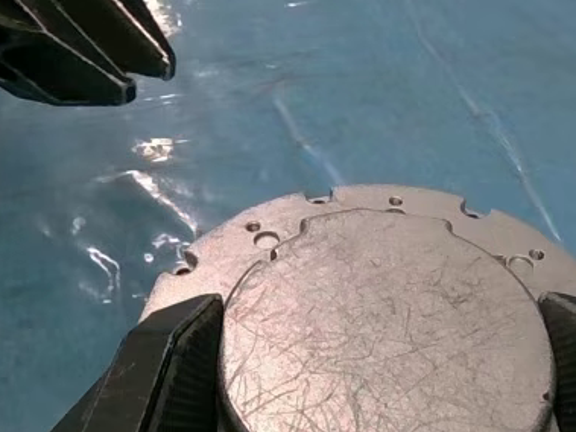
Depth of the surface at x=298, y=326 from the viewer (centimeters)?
The depth is 9.5 cm.
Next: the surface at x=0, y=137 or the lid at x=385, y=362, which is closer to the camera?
The lid at x=385, y=362.
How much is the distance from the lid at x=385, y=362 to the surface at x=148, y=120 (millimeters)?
Around 148 mm.
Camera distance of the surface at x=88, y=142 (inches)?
It's about 7.9 in away.
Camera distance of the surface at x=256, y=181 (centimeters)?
It's 18.8 cm away.
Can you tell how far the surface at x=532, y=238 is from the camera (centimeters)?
It's roughly 11.2 cm from the lens.
